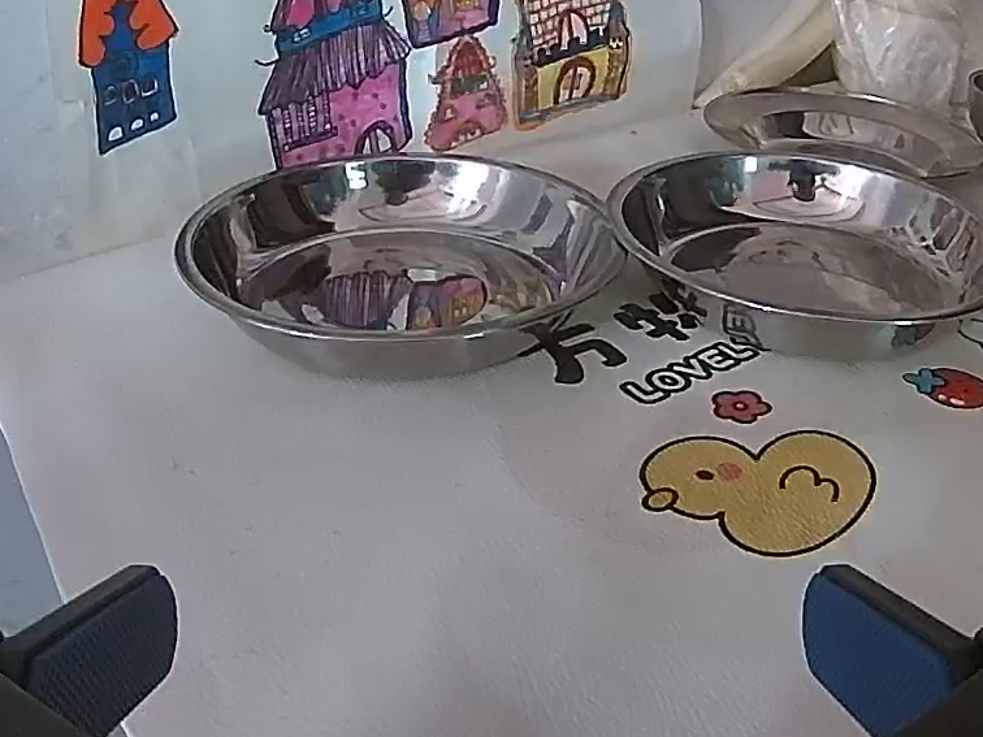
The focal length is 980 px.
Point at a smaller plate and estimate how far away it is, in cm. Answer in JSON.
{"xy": [865, 128], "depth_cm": 54.2}
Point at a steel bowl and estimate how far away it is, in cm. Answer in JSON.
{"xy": [402, 263], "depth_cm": 38.2}
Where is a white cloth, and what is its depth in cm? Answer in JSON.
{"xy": [446, 621], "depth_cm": 23.0}
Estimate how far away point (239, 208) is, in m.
0.383
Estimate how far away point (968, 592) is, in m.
0.228
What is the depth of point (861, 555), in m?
0.245
